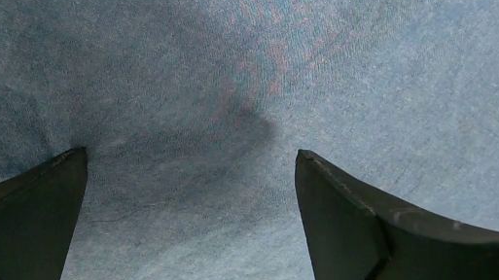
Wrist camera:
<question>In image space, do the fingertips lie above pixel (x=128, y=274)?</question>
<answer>Yes.</answer>
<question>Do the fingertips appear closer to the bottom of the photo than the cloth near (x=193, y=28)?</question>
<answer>Yes.</answer>
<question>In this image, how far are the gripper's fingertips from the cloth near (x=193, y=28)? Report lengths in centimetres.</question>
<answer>4.9 centimeters.</answer>
